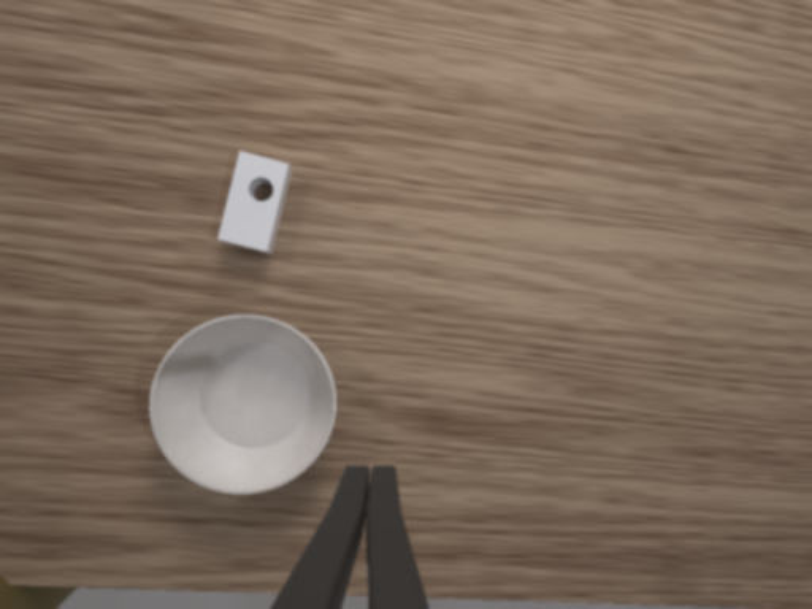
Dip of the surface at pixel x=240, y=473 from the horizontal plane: 52 deg
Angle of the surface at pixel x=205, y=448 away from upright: 45 deg
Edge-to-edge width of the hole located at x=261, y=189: 0.018 meters
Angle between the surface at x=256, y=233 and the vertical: 90 deg
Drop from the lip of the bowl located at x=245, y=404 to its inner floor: 0.027 meters
